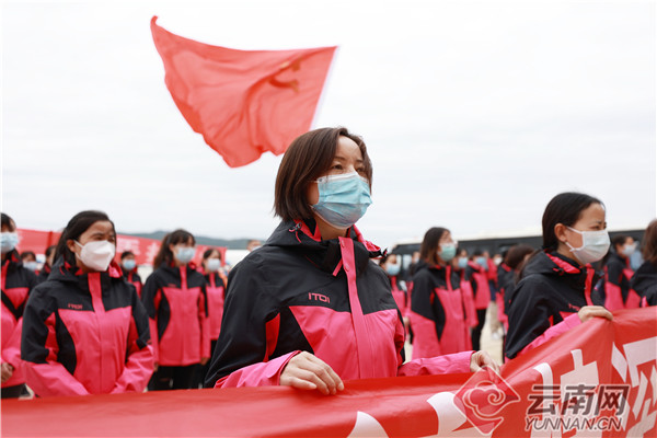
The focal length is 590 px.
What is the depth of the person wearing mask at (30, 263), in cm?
971.1
